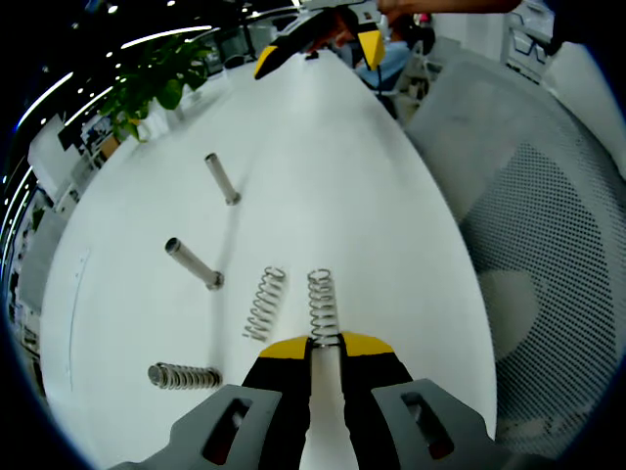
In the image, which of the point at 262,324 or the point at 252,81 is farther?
the point at 252,81

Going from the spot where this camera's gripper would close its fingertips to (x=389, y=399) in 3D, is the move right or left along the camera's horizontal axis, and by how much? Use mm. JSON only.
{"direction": "right", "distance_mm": 18}

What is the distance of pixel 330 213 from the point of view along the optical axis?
0.177 meters

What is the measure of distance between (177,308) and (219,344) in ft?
0.181

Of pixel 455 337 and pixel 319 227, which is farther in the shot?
pixel 319 227

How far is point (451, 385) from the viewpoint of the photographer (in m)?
0.091

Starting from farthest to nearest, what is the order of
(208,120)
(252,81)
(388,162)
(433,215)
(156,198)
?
(252,81) > (208,120) > (156,198) > (388,162) > (433,215)

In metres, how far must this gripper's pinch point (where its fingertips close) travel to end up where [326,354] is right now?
0.015

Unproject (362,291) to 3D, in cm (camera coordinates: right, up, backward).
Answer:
(2.8, -3.6, -13.8)

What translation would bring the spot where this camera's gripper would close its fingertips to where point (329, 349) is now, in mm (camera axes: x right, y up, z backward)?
(2, -11, -3)

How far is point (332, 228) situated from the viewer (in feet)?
0.553

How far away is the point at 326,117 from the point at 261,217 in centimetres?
21.2

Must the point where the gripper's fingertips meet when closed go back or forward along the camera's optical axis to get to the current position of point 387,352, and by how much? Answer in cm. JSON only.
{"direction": "back", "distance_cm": 3.7}

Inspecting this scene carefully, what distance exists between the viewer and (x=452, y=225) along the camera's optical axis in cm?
15.8

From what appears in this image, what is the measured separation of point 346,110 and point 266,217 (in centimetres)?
24.6

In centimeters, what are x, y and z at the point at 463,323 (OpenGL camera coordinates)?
(10.1, -6.0, -11.3)

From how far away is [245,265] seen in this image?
158mm

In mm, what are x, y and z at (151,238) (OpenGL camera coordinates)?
(-206, 1, -190)

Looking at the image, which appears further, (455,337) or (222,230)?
(222,230)

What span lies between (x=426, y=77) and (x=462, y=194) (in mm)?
2038

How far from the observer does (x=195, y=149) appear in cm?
29.5

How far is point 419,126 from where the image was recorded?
9.02 inches

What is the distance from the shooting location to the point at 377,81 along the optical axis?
0.766 meters

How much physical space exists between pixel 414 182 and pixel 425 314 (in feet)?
0.426

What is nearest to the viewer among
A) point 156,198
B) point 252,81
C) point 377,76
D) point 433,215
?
point 433,215

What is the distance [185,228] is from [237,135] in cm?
18.8

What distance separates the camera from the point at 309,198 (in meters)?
0.190
